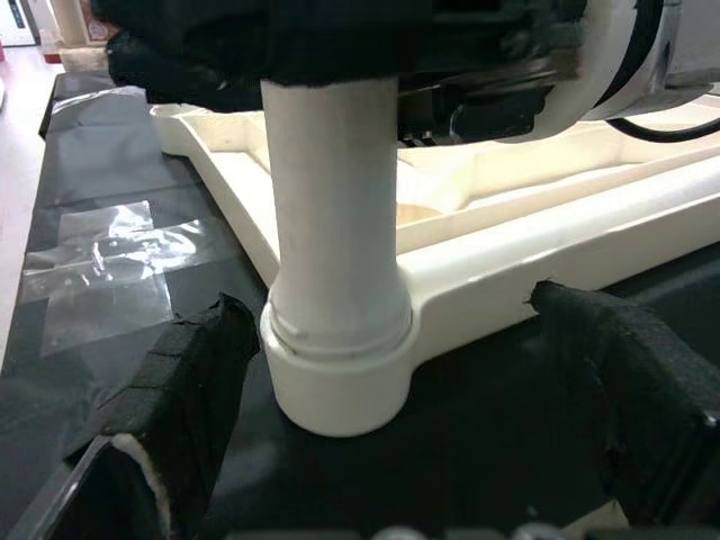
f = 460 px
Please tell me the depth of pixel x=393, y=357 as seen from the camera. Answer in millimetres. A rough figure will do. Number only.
136
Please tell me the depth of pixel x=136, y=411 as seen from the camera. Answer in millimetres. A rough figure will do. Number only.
63
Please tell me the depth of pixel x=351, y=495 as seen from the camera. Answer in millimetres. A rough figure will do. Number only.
148
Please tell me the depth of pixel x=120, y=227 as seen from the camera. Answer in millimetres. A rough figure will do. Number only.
286
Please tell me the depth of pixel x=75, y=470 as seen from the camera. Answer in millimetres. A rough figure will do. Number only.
55
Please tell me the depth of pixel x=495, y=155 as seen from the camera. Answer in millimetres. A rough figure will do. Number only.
299
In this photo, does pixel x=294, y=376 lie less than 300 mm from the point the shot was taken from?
yes
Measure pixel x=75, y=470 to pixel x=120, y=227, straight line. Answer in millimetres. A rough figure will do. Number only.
264
